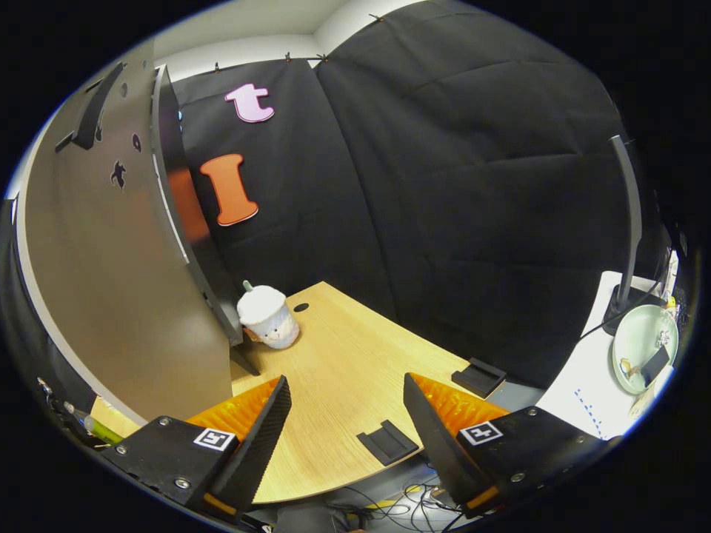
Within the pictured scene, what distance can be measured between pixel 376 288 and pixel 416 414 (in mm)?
962

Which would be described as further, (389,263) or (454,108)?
(389,263)

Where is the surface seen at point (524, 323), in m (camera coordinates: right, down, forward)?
(0.538, 0.198, 0.584)

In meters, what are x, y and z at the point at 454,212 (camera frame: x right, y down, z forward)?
(0.312, -0.194, 0.680)

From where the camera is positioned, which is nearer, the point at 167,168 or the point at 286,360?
the point at 167,168

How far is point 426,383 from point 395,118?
3.001 feet

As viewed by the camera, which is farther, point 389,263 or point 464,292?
point 389,263

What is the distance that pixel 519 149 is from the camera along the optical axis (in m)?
0.437

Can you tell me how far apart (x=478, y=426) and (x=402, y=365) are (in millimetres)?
353

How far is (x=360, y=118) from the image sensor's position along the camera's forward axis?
0.814 m

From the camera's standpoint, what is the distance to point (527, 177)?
454mm

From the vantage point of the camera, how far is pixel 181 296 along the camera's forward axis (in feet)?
0.858

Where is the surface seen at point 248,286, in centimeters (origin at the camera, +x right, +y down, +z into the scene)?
(-25.0, 5.2, 51.2)

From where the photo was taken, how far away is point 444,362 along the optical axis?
0.361 m

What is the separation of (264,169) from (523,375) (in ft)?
4.211

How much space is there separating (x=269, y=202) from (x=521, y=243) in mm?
822

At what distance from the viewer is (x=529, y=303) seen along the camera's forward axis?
0.560 meters

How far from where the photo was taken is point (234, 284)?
28.60 inches

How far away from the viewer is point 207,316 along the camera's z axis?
0.335m

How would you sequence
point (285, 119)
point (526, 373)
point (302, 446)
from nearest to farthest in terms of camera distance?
point (302, 446)
point (526, 373)
point (285, 119)

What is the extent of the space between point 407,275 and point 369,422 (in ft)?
2.341

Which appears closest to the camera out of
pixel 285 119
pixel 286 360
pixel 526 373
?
pixel 286 360

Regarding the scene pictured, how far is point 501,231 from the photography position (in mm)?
577
